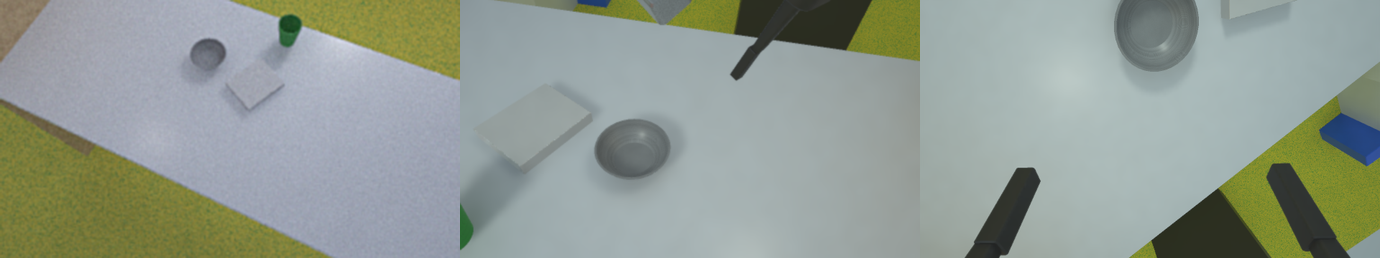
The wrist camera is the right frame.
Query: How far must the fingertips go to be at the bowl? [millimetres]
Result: roughly 273mm
